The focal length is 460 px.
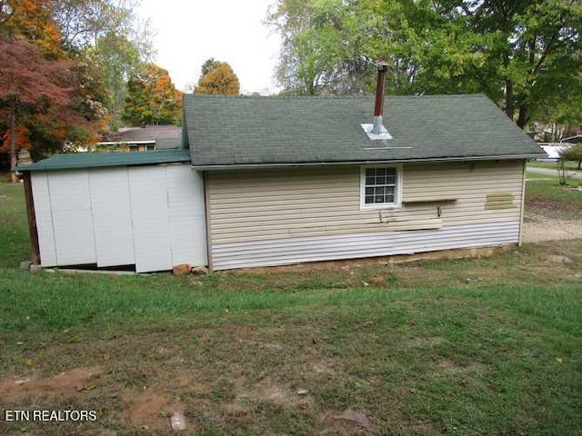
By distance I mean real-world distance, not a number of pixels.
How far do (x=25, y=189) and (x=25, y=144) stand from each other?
20.4 meters

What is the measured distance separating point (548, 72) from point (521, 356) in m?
16.3

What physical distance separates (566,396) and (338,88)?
32.6 meters

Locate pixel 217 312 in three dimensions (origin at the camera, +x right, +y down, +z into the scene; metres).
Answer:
(-0.93, 1.20, 5.85)

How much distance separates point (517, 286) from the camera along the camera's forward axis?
25.7ft

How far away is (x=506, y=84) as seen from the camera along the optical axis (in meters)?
17.8

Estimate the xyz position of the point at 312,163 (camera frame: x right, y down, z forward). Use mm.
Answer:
(426, -1079, 9164)

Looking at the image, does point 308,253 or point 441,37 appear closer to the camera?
point 308,253

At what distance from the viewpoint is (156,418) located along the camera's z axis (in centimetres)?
317

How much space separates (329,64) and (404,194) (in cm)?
2432

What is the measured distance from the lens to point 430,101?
12359 mm

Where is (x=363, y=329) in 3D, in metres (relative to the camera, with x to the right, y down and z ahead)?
(0.77, 1.19, 4.91)

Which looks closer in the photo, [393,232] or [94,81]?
[393,232]

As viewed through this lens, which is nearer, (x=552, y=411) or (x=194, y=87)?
(x=552, y=411)

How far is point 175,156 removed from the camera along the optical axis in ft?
30.2

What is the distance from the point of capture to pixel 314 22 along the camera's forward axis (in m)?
33.9

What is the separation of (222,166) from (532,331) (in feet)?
18.8

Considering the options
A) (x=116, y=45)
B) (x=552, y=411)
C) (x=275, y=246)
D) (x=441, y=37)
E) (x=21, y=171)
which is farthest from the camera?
(x=116, y=45)

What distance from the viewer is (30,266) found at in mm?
8555

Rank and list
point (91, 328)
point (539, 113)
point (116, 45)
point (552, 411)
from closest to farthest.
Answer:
point (552, 411)
point (91, 328)
point (539, 113)
point (116, 45)

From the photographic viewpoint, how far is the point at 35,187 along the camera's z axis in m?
8.22

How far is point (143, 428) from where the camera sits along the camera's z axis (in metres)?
3.04

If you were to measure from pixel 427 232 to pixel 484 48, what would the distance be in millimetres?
10163
